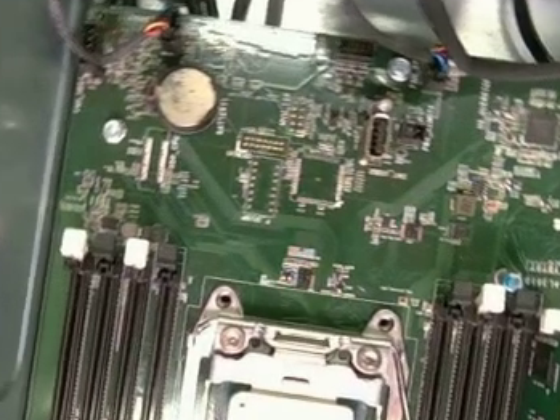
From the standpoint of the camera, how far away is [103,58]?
0.206 meters

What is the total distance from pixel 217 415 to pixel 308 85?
0.118 meters

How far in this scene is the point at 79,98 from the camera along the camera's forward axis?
0.725 feet

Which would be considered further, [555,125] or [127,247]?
[555,125]

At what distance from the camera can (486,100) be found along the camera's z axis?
0.737 feet

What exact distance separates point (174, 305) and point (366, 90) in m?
0.099

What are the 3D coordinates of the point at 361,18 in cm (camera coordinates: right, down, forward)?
(3.0, -7.0, 23.9)

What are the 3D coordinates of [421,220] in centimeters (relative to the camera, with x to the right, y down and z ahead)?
(4.9, 0.4, 22.1)

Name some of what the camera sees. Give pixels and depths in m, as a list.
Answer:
- cpu cover [297,343]: 0.211 m

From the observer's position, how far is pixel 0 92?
0.173m

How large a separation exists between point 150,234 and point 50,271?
0.037m

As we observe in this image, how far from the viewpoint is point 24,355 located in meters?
0.210

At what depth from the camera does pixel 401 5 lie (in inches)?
9.44

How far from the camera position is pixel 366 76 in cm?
22.4

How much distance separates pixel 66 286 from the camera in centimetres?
21.7

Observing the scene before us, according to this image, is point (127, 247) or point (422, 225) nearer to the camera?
point (127, 247)

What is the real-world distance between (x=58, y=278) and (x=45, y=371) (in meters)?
0.033
